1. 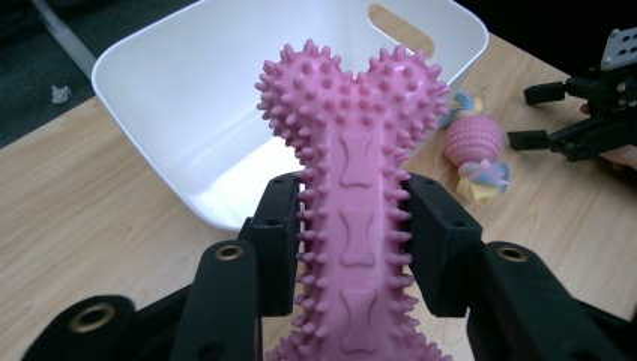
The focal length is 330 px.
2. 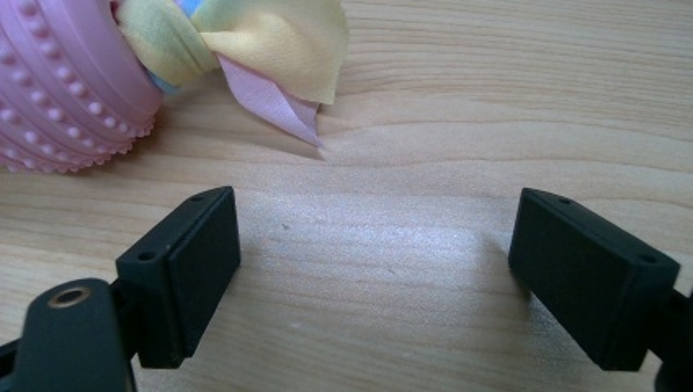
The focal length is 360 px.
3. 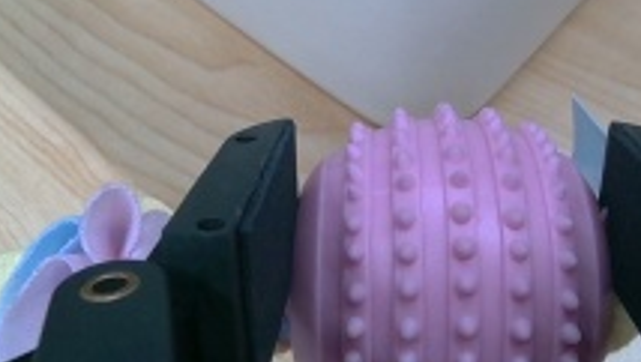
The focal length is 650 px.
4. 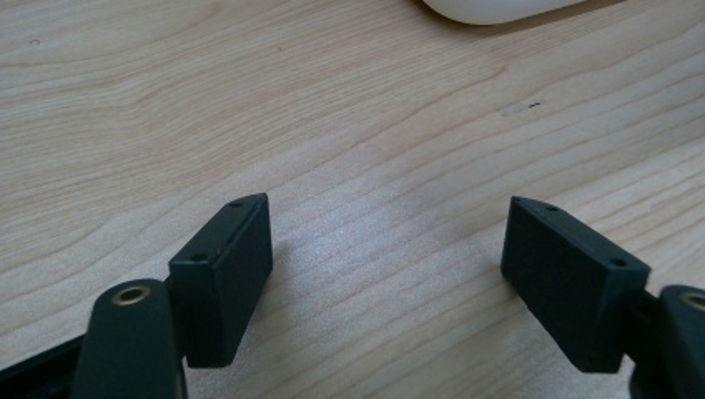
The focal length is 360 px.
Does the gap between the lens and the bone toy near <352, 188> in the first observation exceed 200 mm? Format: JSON {"result": false}
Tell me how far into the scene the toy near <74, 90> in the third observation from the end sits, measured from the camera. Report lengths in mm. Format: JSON {"result_mm": 81}
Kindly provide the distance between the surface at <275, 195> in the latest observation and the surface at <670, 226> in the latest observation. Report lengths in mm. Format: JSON {"result_mm": 128}
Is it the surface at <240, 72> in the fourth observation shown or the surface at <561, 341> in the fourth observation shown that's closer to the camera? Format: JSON {"result": "surface at <561, 341> in the fourth observation shown"}
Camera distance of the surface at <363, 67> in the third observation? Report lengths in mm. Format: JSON {"result_mm": 214}
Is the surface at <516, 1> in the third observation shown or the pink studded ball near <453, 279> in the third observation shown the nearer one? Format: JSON {"result": "pink studded ball near <453, 279> in the third observation shown"}
